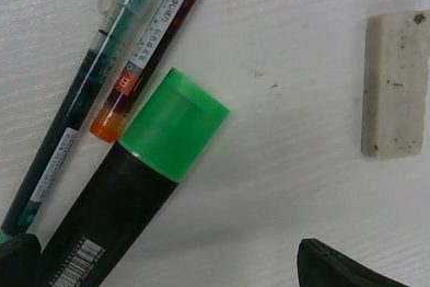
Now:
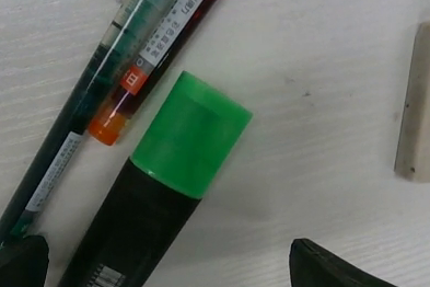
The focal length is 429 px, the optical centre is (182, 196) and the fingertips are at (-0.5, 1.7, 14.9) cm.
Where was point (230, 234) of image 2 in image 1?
[213, 216]
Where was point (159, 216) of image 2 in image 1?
[140, 194]
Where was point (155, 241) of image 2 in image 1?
[136, 216]
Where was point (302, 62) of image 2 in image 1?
[268, 58]
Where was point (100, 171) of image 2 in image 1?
[95, 162]
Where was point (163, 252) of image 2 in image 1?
[143, 227]
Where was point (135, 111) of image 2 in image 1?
[129, 110]
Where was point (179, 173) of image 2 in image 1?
[162, 157]
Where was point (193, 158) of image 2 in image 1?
[175, 144]
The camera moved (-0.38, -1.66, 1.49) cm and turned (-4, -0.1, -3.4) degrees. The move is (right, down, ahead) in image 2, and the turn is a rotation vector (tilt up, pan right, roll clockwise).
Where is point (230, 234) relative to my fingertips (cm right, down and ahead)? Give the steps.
Match in image 1: (213, 216)
Lens distortion: small
With the camera's turn undone = (213, 216) rotated by (4, 0.1, 3.4) degrees = (213, 188)
Shift in y = 188 - 234 = -46 px
Pixels from centre = 188 - 196 = -8 px
Depth = (focal length * move down - pixels from centre * move ahead) / shift = (429 * (-1.66) - (-8) * 1.49) / (-46) = (-712.14 - (-11.92)) / (-46) = -700.22 / (-46) = 15.2 cm
Right of the camera = (x - centre x) * depth / focal length = (230 - 182) * 15.2 / 429 = 1.7 cm
Down from the camera = (y - centre y) * depth / focal length = (234 - 196) * 15.2 / 429 = 1.3 cm
Offset = (right, down, depth) - fingertips = (1.7, 1.3, 15.2) - (-0.5, 1.7, 14.9) = (2.2, -0.4, 0.3) cm
Would closing now pinch that exact spot? maybe
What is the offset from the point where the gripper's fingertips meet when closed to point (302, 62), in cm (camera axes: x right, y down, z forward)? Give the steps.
Match in image 1: (268, 58)
Lens distortion: small
With the camera's turn undone = (268, 58) rotated by (4, 0.1, 3.4) degrees = (280, 30)
Shift in y = 30 - 62 = -32 px
Pixels from centre = 30 - 196 = -166 px
Depth = (focal length * move down - pixels from centre * move ahead) / shift = (429 * (-1.66) - (-166) * 1.49) / (-32) = (-712.14 - (-247.34)) / (-32) = -464.8 / (-32) = 14.5 cm
Right of the camera = (x - centre x) * depth / focal length = (302 - 182) * 14.5 / 429 = 4.1 cm
Down from the camera = (y - centre y) * depth / focal length = (62 - 196) * 14.5 / 429 = -4.5 cm
Offset = (right, down, depth) - fingertips = (4.1, -4.5, 14.5) - (-0.5, 1.7, 14.9) = (4.6, -6.2, -0.4) cm
Would closing now pinch that exact spot? no
